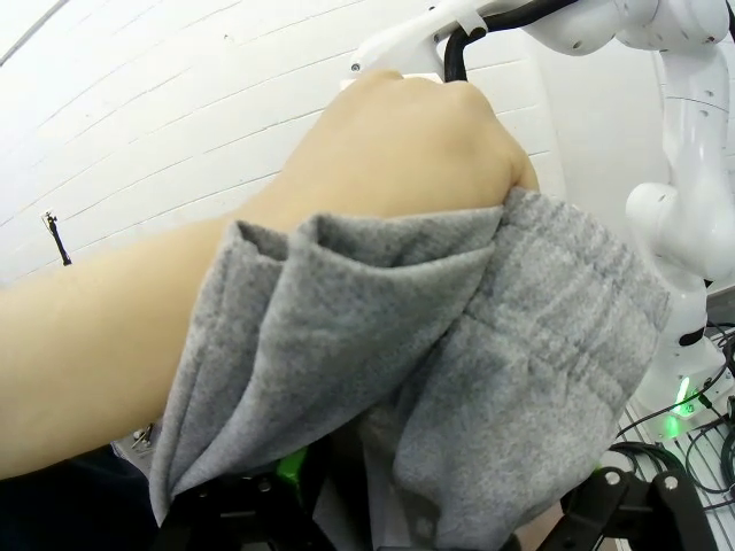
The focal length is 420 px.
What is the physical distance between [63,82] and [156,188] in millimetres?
819

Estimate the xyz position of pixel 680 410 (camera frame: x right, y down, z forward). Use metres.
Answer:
(0.544, 0.225, 0.548)

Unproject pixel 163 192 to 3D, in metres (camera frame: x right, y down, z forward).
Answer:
(-0.927, -0.404, 1.713)

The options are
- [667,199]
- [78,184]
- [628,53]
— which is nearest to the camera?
[667,199]

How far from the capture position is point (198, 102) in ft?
5.103

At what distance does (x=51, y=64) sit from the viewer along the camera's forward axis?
1.449m

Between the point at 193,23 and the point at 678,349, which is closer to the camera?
the point at 678,349

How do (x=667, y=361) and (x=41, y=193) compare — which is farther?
(x=41, y=193)

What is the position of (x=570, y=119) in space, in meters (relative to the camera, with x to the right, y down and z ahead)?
(0.815, -0.644, 1.440)

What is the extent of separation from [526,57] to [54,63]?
2.212 metres

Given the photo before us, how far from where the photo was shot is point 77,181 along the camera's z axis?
1.718 m

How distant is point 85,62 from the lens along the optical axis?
1463 millimetres

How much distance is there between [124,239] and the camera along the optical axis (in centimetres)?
181.0

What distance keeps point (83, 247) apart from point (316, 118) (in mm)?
1432

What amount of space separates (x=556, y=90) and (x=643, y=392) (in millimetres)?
1254

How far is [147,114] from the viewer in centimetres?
157.8

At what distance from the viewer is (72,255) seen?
6.191 ft

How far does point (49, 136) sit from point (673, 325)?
8.341ft

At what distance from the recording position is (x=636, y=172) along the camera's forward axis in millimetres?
1479

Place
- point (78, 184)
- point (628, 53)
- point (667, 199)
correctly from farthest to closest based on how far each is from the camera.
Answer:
point (78, 184) > point (628, 53) > point (667, 199)

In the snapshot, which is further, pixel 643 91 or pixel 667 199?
pixel 643 91

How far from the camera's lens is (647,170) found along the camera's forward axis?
1.468 m

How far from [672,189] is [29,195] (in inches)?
106.72
